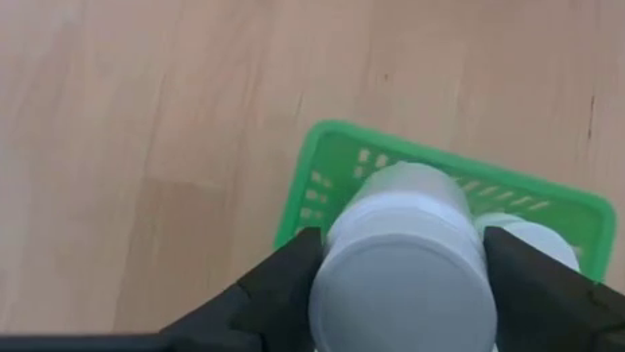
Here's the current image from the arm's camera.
**Question:** how far is the point at x=97, y=173 from the point at x=280, y=207 in real life
Give it in inches. Roughly is fine.
**Answer:** About 4 inches.

**Question:** What's the range from the camera to the point at x=292, y=60? Give it in inches. Roughly is fine.
**Answer:** About 9 inches.

**Question:** Camera-to-point at x=97, y=173 range? Give it in inches. Roughly is fine.
**Answer:** About 9 inches.

**Question:** distance camera the point at x=280, y=207
Give it in inches. Roughly is fine.
**Answer:** About 8 inches.

**Question:** Estimate, in the real 3D scene, the distance from the point at x=74, y=192 to the point at x=434, y=93. Give it in inches. Roughly is fine.
**Answer:** About 7 inches.

